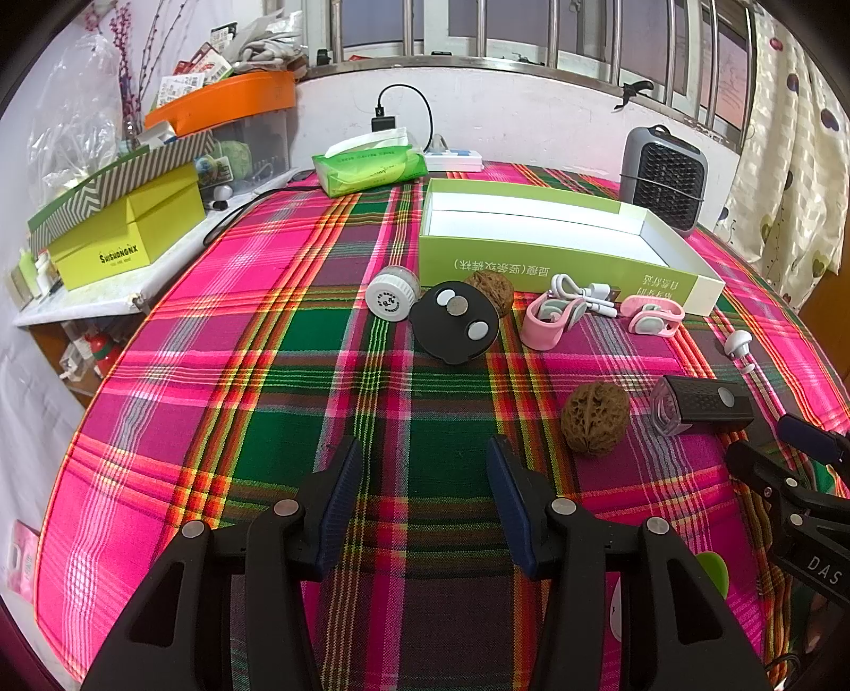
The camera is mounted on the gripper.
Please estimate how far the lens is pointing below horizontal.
43°
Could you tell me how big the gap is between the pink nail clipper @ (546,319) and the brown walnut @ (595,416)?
4.2 centimetres
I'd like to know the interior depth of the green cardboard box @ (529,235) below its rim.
3.5 centimetres
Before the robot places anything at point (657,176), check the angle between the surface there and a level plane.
82°
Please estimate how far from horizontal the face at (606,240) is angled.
2°
